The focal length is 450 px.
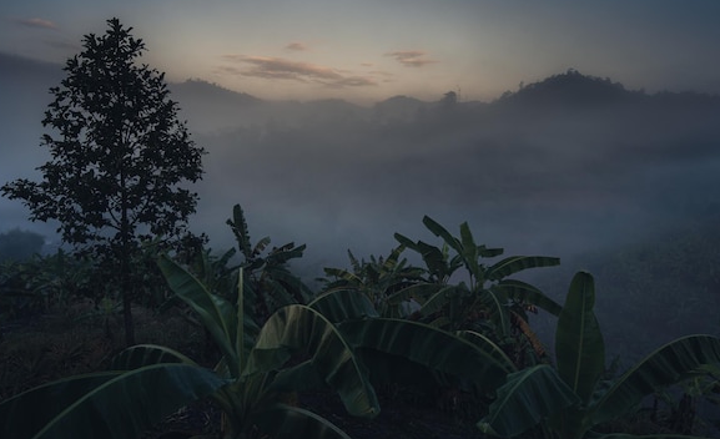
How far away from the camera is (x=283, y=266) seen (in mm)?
16124

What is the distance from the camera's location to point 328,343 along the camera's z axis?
6.00 m

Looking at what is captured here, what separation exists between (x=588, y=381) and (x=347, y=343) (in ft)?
11.5

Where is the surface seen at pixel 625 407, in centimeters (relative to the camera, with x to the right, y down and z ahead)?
(364, 257, 612)

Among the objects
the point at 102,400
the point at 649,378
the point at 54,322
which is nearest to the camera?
the point at 102,400

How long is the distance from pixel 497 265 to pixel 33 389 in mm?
9727

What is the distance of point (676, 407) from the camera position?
14878 mm

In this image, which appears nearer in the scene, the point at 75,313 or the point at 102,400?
the point at 102,400

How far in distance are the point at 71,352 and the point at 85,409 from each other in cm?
1045

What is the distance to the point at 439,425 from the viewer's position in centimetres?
1205

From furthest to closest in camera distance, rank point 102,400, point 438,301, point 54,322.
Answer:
point 54,322
point 438,301
point 102,400

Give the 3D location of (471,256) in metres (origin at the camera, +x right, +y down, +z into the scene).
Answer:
(3.00, 1.00, 12.11)

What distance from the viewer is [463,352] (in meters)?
6.38

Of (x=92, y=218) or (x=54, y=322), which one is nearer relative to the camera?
(x=92, y=218)

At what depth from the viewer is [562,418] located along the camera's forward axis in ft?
21.3

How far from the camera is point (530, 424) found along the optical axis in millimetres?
5035

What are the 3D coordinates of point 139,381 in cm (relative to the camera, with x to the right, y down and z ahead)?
(-248, 182, 519)

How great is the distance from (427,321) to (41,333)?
14917mm

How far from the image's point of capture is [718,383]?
11.9 m

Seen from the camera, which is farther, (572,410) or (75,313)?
(75,313)

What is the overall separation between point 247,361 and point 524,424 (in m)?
3.93

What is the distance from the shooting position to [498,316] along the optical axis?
36.3 ft

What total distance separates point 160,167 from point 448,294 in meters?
8.72
